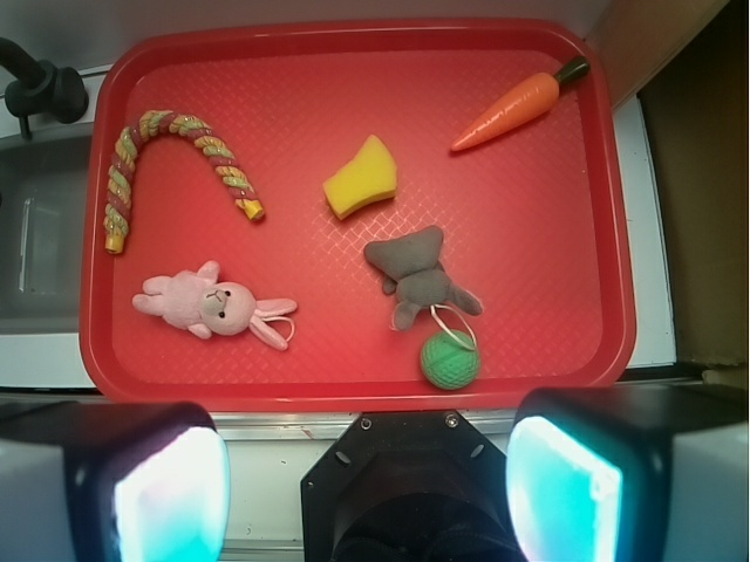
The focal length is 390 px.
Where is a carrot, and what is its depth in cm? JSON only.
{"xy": [512, 110], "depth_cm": 30.0}
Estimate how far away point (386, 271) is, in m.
0.285
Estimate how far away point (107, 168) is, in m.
0.311
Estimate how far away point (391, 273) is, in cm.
28.0
